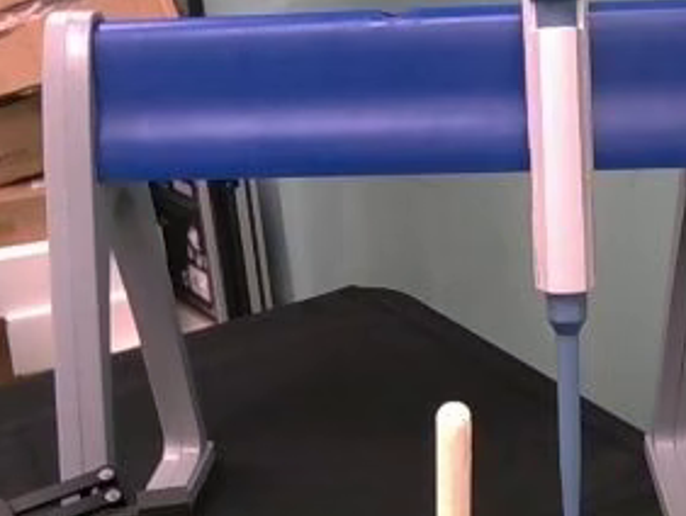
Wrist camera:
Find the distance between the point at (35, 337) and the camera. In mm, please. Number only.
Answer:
1649
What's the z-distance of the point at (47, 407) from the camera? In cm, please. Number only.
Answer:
65.9
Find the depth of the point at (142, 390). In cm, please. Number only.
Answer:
67.4
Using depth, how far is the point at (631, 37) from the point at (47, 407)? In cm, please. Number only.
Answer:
46.3
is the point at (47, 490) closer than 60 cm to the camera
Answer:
Yep.
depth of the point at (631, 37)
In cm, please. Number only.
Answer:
37.7
